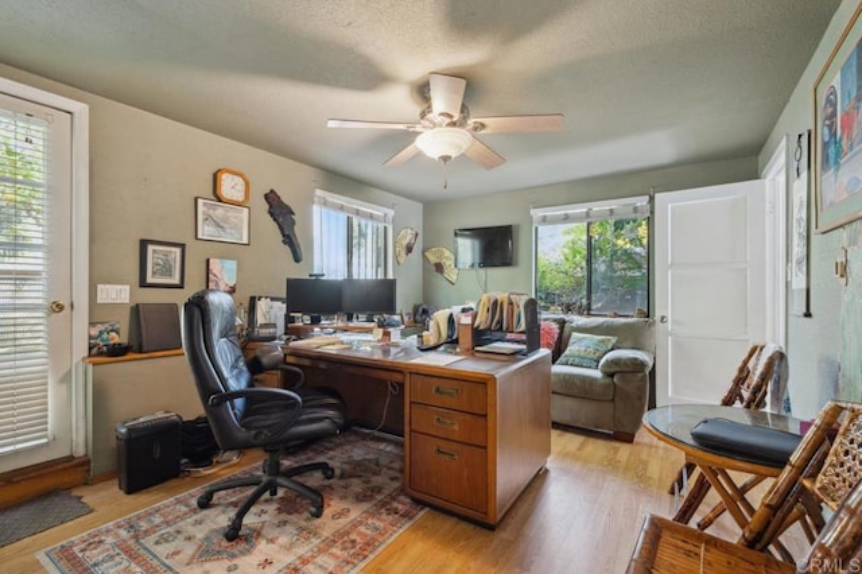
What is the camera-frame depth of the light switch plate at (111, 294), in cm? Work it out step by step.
Edges: (96, 293), (130, 294)
Real size across the line of sight: about 21.9 cm
Size in the image = sqrt((130 - 96)^2 + (294 - 293)^2) = 34 px
Focal length: about 370 px
Depth = focal length * real size / size in the image = 370 * 21.9 / 34 = 238.3 cm
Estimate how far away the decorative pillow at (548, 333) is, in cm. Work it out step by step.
Edges: (550, 320), (550, 350)
Real size across the line of sight: about 29.6 cm
Size in the image = 350 - 320 = 30 px
Depth = focal length * real size / size in the image = 370 * 29.6 / 30 = 365.1 cm
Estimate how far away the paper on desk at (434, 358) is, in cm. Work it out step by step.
Edges: (410, 361), (465, 357)
Real size across the line of sight: about 29.8 cm
Size in the image = sqrt((465 - 410)^2 + (361 - 357)^2) = 55 px
Depth = focal length * real size / size in the image = 370 * 29.8 / 55 = 200.5 cm
